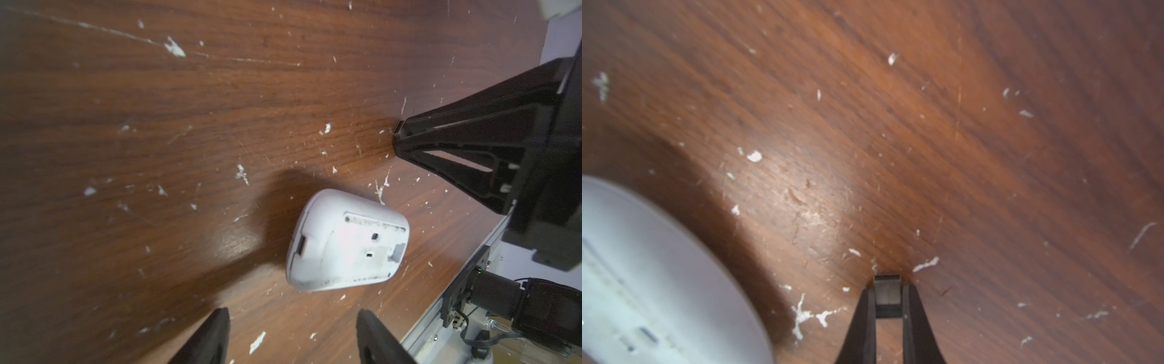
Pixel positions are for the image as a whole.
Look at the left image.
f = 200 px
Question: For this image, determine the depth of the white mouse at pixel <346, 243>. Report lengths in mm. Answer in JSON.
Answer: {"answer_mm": 115}

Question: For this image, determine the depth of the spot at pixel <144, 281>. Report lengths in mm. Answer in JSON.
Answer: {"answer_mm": 84}

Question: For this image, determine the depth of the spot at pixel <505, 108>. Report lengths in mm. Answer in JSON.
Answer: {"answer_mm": 119}

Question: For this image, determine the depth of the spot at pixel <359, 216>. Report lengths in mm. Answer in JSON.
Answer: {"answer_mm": 118}

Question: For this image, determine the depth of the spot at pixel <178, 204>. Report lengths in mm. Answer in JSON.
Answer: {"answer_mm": 89}

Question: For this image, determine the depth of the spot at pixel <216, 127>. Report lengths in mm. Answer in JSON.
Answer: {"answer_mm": 93}

